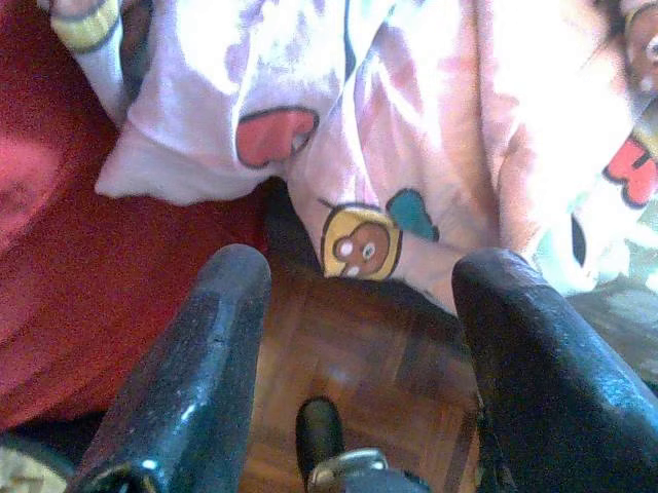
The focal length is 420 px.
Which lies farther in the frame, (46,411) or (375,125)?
(46,411)

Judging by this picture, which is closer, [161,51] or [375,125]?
[161,51]

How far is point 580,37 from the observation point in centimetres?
24.6

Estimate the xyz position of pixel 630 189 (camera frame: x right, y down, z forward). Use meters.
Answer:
(0.190, -0.037, 0.259)

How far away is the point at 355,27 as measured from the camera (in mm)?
248

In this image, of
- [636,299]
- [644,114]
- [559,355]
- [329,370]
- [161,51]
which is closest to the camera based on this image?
[559,355]

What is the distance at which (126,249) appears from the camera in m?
0.355

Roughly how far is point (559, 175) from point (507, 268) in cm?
16.8

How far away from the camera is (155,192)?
10.75 inches

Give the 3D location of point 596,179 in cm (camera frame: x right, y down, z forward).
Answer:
(16.6, -4.3, 25.5)

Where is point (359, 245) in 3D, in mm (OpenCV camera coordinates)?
(21, -1, 311)

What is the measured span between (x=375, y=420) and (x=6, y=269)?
21.93 inches

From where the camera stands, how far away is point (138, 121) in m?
0.231

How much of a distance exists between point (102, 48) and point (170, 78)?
0.119ft

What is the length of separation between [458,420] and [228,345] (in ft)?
2.263

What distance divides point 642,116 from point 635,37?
0.047m

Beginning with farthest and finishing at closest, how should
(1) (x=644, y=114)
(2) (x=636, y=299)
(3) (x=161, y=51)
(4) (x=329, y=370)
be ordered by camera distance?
1. (4) (x=329, y=370)
2. (2) (x=636, y=299)
3. (1) (x=644, y=114)
4. (3) (x=161, y=51)

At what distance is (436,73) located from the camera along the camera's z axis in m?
0.267

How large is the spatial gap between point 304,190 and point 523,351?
0.837ft

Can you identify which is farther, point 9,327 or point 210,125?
point 9,327

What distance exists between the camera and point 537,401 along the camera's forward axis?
6.6cm

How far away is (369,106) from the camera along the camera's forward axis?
0.910 ft

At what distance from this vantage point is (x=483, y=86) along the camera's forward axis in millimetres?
251
